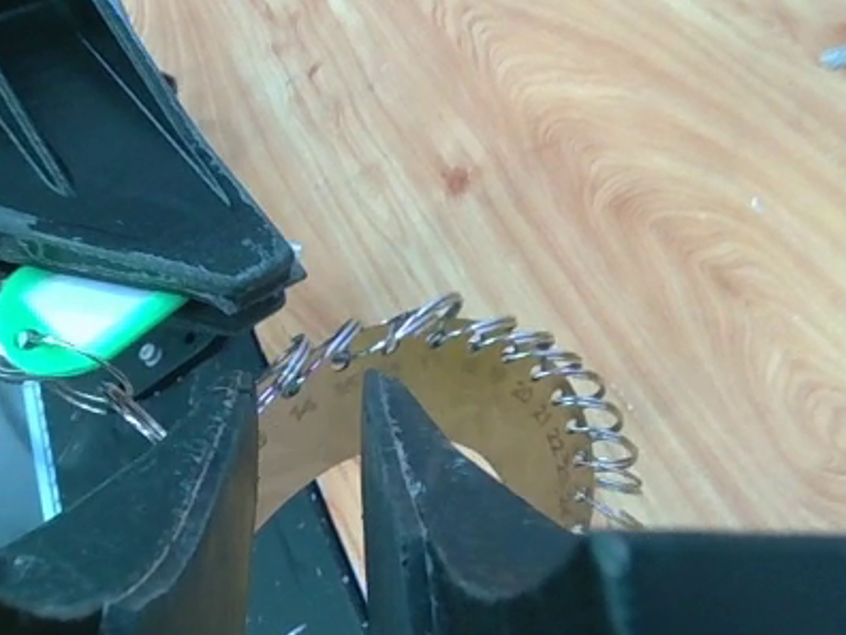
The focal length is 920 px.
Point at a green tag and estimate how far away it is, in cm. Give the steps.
Position in the image: (75, 311)
Edges: (75, 375), (92, 280)
Apparent span = sqrt((92 - 75)**2 + (375 - 280)**2) = 97 px
Real span ~ 1.5 cm
Depth = focal length * real span / apparent span = 920 * 1.5 / 97 = 14.2 cm
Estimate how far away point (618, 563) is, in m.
0.037
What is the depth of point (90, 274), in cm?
14.5
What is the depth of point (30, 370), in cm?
14.5
